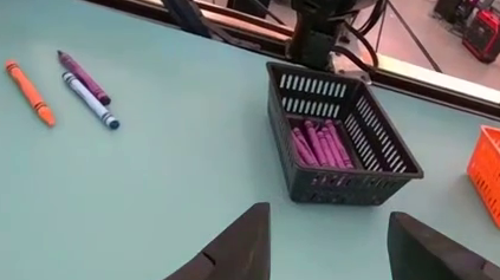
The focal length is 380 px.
Question: Drawing a vertical line through the purple wax crayon located at (309, 124), how many of the orange crayon located at (25, 84) and the purple wax crayon located at (309, 124) lie strictly to its right in the picture: one or none?
Answer: none

Question: Suppose the frame gets spun around a half turn. Would the blue crayon located at (75, 84) then be to the left or right of the purple wax crayon located at (309, 124)?
Answer: right

Question: If the image were mistakenly rotated 180 degrees, which side of centre would the orange crayon located at (25, 84) land on, right or left?
Answer: right

